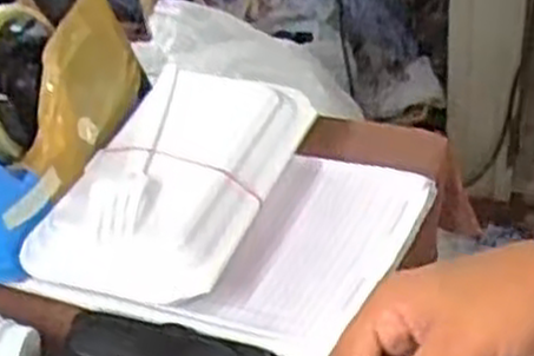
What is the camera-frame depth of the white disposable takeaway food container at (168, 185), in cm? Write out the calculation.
Opposite edges: (266, 83), (95, 291)
Physical size parallel to the image plane: about 14.8 cm
Size in pixels = sqrt((266 - 95)^2 + (291 - 83)^2) = 269 px
Focal length: about 930 px
Distance = focal length * physical size / size in pixels = 930 * 14.8 / 269 = 51.2 cm
